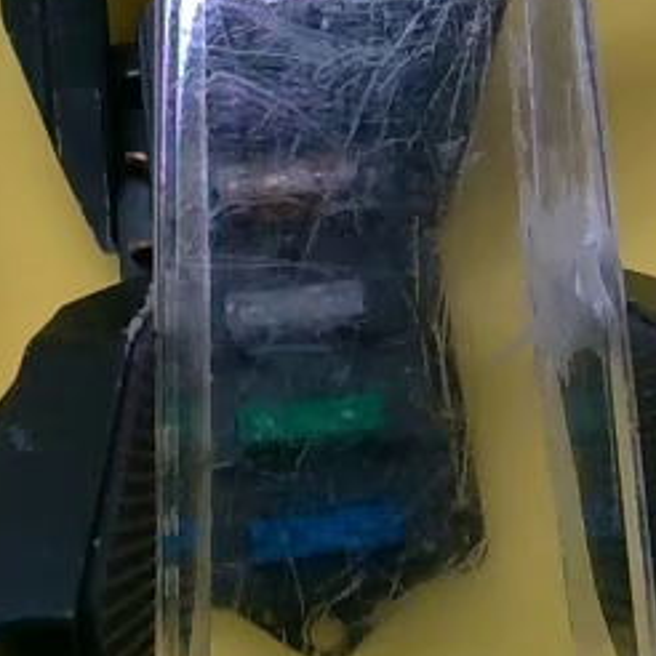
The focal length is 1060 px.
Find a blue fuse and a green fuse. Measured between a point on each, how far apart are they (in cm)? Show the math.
Blue fuse: pixel (273, 542), depth ≈ 9.0 cm
Green fuse: pixel (350, 417), depth ≈ 9.0 cm
Gap in the image plane ≈ 1.2 cm
Depth gap = 9.0 − 9.0 = 0.0 cm
Distance = √(gap in the image plane² + depth gap²) = √(1.2² + 0.0²) = 1.2 cm
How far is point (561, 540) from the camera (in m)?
0.089
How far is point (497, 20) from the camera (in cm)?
9.6
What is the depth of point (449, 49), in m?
0.096
